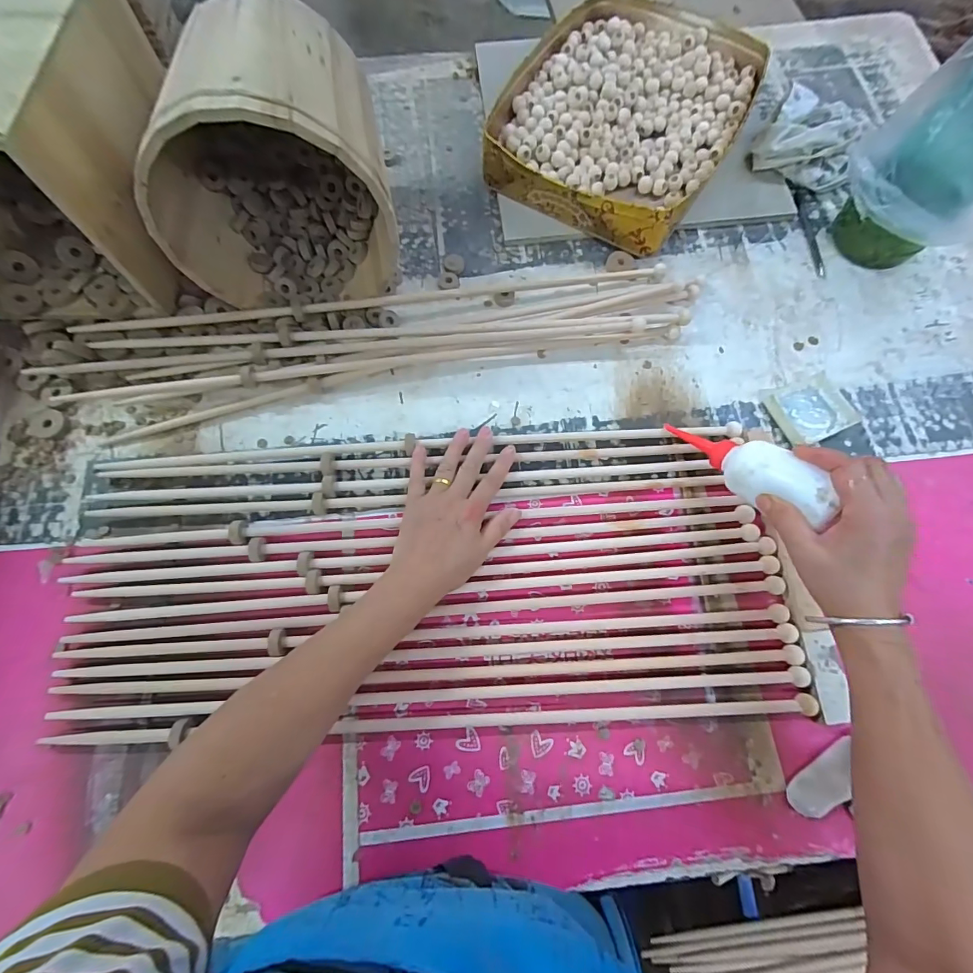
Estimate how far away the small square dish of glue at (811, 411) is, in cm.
51.3
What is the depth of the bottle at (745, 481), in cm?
42.0
